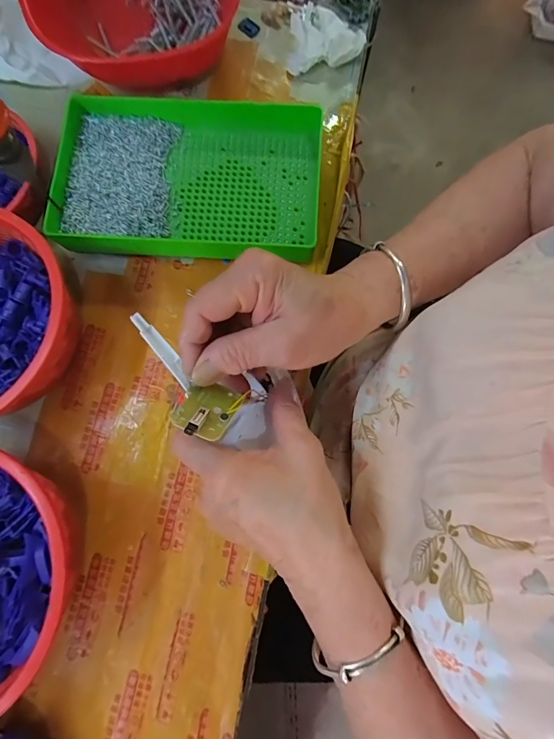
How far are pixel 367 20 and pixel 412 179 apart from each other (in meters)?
0.937

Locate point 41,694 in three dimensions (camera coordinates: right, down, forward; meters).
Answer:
(-0.190, 0.262, 0.297)

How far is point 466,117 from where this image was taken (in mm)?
1331

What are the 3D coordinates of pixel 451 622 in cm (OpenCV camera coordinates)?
(8.2, 11.9, 17.3)

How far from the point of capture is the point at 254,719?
54.9cm

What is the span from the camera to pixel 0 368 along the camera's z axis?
0.297 meters

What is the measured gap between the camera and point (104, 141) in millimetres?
354

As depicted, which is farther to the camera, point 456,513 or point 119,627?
point 119,627

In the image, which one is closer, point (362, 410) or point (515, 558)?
point (515, 558)

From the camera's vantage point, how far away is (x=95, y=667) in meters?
0.296

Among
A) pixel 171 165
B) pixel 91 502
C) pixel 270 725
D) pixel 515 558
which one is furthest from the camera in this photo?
pixel 270 725

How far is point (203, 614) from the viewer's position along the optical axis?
0.300 metres

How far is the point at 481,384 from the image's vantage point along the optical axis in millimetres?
190

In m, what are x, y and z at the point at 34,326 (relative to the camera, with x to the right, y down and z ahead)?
(-0.200, -0.035, 0.304)

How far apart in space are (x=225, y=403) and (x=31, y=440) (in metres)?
0.218

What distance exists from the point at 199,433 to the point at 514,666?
17.4cm

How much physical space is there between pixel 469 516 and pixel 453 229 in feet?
0.659

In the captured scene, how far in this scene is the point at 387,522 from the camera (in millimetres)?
245

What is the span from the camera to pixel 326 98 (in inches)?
15.31

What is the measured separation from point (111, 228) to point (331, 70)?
0.289 meters

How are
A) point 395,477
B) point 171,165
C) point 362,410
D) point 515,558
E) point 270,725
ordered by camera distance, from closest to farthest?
point 515,558 → point 395,477 → point 362,410 → point 171,165 → point 270,725

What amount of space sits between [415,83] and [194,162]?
4.172ft

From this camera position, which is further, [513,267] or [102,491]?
[102,491]
